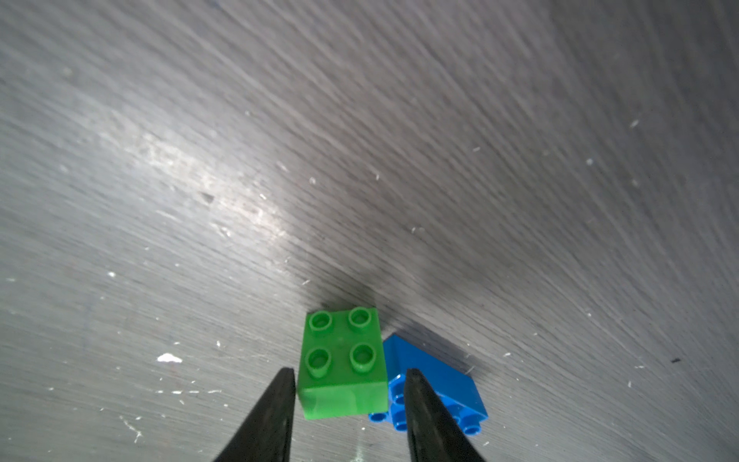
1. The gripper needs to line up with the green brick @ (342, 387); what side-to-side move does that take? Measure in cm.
left by 0.6 cm
